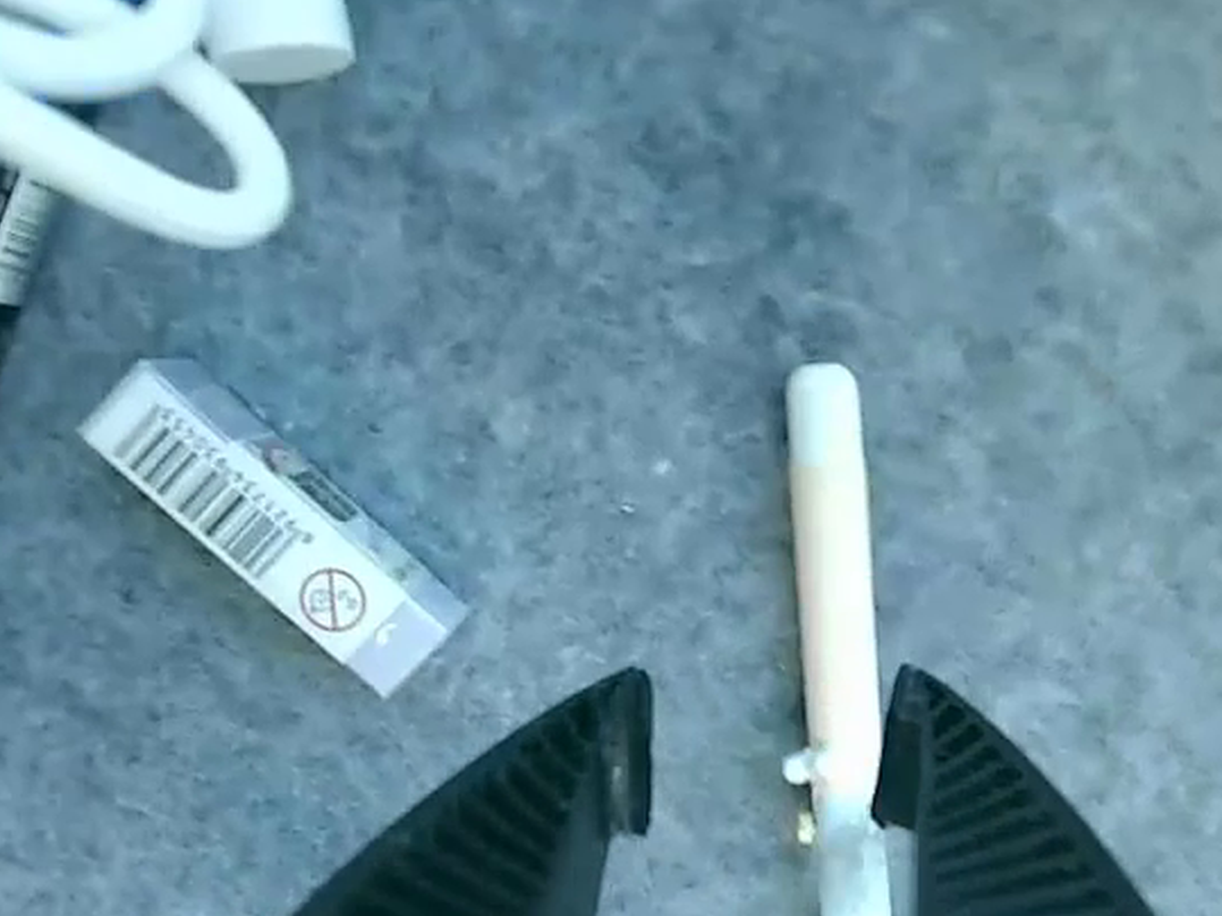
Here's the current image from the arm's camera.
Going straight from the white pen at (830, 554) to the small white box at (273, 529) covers 8.5 centimetres.
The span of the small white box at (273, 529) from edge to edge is 1.9 centimetres.
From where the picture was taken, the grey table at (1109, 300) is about 16.6 centimetres away.
